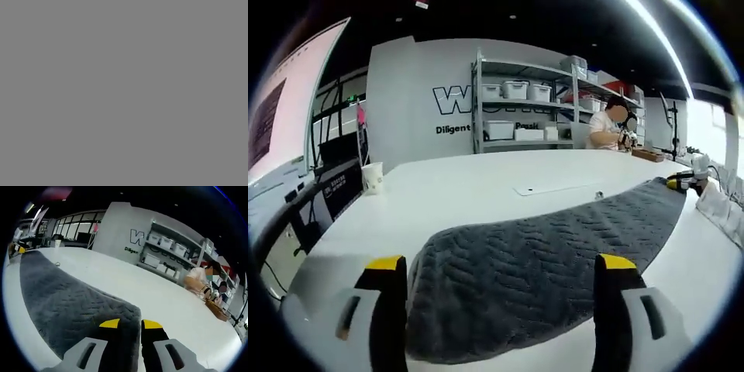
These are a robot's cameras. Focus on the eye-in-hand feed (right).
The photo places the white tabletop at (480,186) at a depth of 0.42 m.
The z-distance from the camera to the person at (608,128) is 1.21 m.
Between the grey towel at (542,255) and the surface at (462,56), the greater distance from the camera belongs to the surface at (462,56).
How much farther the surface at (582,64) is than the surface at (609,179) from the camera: 1.58 m.
